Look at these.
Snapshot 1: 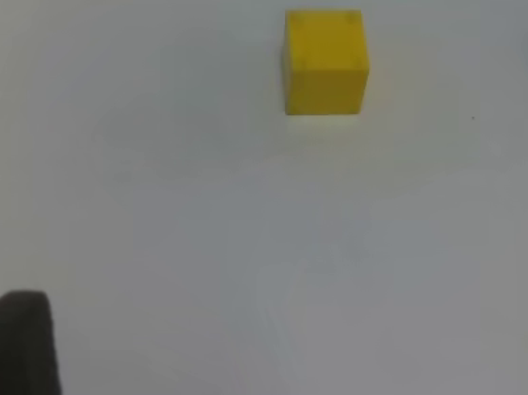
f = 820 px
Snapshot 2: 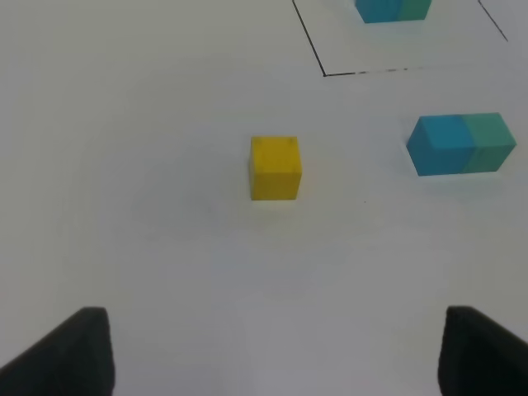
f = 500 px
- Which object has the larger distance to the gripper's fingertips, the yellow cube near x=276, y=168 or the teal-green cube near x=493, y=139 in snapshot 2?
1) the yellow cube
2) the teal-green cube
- 2)
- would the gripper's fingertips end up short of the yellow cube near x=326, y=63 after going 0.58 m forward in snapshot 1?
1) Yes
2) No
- 2)
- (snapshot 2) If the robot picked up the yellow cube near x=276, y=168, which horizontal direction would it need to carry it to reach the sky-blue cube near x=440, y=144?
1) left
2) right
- 2)
